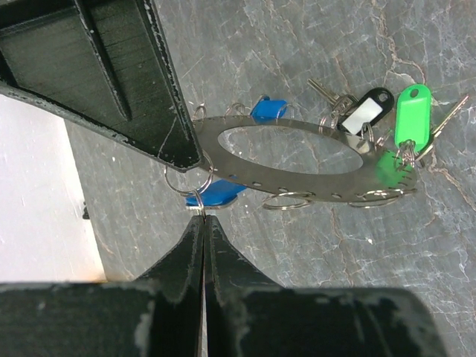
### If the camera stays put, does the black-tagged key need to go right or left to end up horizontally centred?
Left

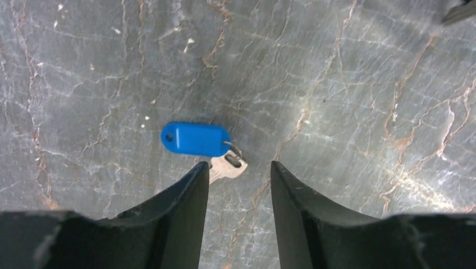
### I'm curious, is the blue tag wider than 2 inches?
No

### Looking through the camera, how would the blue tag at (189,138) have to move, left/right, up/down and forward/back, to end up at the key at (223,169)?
0.8 inches to the right; 0.9 inches down; 0.7 inches forward

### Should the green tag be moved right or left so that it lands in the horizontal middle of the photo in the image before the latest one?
Left

